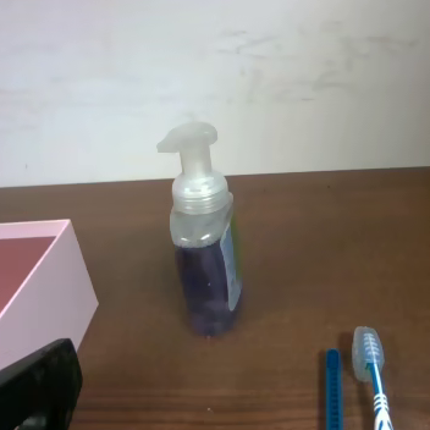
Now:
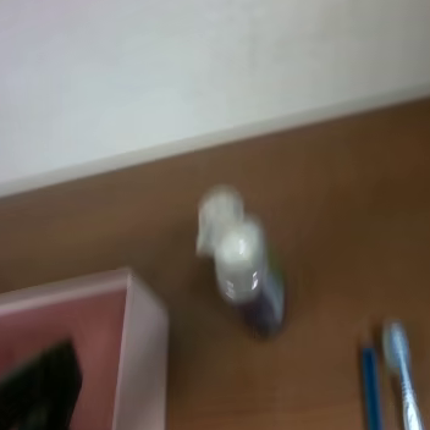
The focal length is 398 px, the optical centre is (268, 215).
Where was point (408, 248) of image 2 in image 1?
[385, 272]
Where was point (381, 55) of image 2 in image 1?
[367, 122]
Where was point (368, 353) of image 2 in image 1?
[332, 356]
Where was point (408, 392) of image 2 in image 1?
[381, 397]
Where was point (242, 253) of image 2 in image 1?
[203, 190]
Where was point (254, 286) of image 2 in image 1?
[208, 235]
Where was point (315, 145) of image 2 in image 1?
[297, 190]
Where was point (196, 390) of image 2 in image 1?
[106, 382]
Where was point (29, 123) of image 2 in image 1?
[18, 122]
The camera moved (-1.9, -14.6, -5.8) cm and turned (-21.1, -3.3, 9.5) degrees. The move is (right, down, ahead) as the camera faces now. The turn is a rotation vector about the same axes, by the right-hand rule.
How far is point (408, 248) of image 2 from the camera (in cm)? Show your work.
Same point in image 1: (385, 272)
Lens distortion: small
Without the rotation = (385, 272) rotated by (21.1, 3.3, -9.5) degrees = (409, 100)
Shift in y = 100 − 248 = -148 px
Pixels from centre = 100 − 215 = -115 px
Depth = (focal length × move down − pixels from centre × move ahead) ÷ shift = (398 × (-14.6) − (-115) × (-5.8)) ÷ (-148) = (-5810.8 − 667) ÷ (-148) = -6477.8 ÷ (-148) = 43.8 cm
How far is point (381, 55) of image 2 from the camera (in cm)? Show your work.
Same point in image 1: (367, 122)
Lens distortion: small
Without the rotation = (367, 122) rotated by (21.1, 3.3, -9.5) degrees = (379, -81)
Shift in y = -81 − 55 = -136 px
Pixels from centre = -81 − 215 = -296 px
Depth = (focal length × move down − pixels from centre × move ahead) ÷ shift = (398 × (-14.6) − (-296) × (-5.8)) ÷ (-136) = (-5810.8 − 1716.8) ÷ (-136) = -7527.6 ÷ (-136) = 55.4 cm
